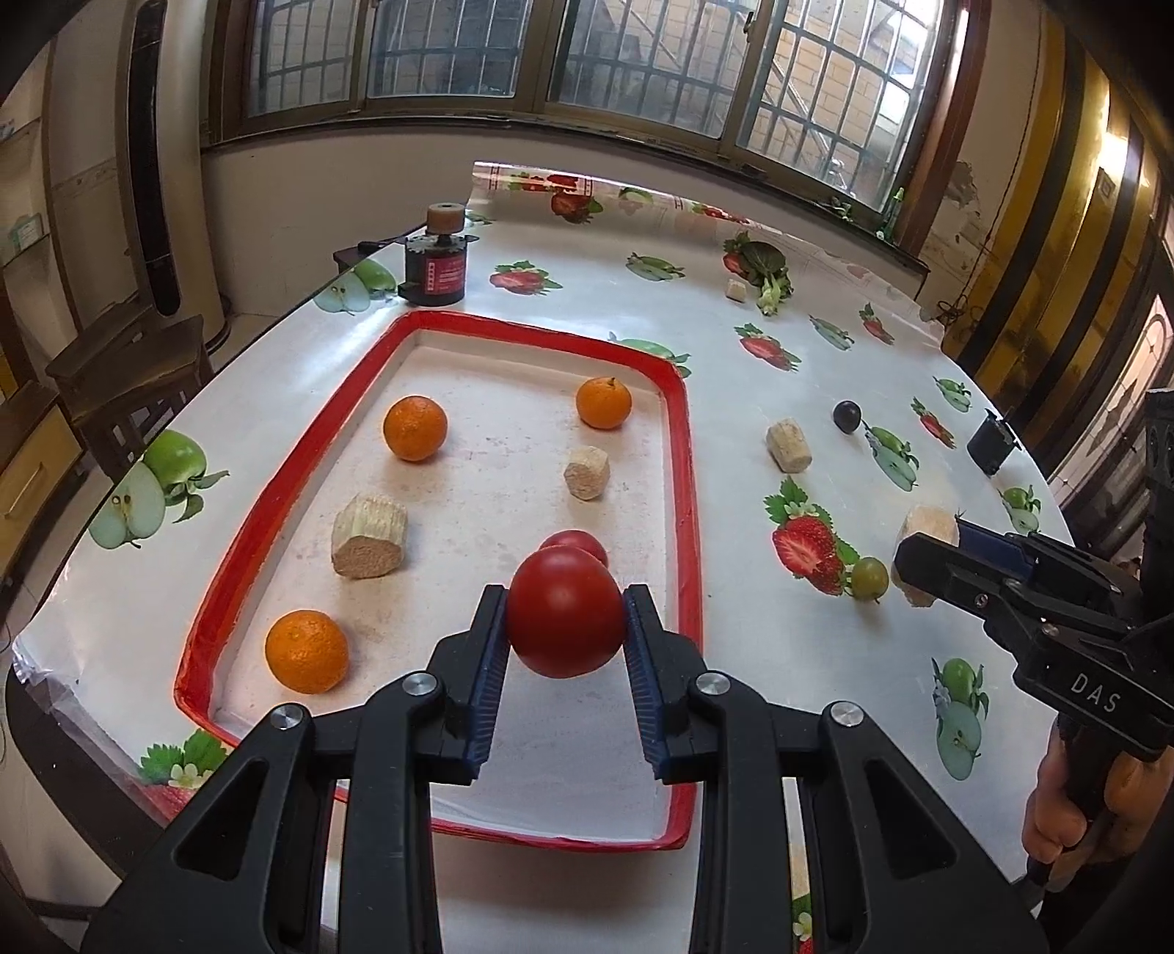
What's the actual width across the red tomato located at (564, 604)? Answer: 2.9 centimetres.
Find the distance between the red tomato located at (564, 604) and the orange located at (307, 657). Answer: 10.8 centimetres.
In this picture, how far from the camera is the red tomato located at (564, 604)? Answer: 10.3 centimetres.
